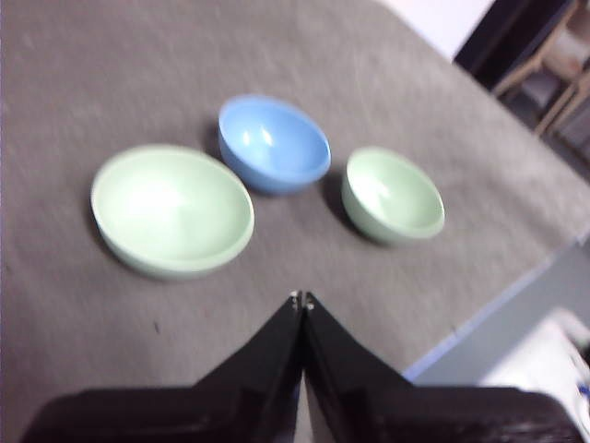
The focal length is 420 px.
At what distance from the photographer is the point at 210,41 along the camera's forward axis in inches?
26.18

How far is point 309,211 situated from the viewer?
0.51 m

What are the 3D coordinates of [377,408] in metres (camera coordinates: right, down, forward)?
(0.010, 0.024, 0.054)

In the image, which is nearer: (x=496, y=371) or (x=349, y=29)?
(x=496, y=371)

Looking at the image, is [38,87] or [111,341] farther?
[38,87]

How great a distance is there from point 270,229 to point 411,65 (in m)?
0.65

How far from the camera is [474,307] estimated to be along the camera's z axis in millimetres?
519

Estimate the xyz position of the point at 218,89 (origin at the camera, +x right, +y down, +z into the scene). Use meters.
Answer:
(-0.117, -0.186, 0.592)

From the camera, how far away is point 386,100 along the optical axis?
2.564ft

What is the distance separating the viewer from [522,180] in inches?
31.09

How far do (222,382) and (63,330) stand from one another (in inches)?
11.74

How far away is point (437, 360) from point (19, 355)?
37.9cm

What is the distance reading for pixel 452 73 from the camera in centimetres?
100.9

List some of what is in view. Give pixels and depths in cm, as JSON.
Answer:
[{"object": "blue bowl", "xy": [274, 142], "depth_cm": 54.4}, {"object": "green bowl", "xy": [172, 210], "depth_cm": 41.9}]

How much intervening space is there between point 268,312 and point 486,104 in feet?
2.64

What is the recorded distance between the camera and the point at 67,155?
16.69 inches

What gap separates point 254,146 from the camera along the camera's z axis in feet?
1.74

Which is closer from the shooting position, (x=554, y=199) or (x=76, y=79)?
(x=76, y=79)
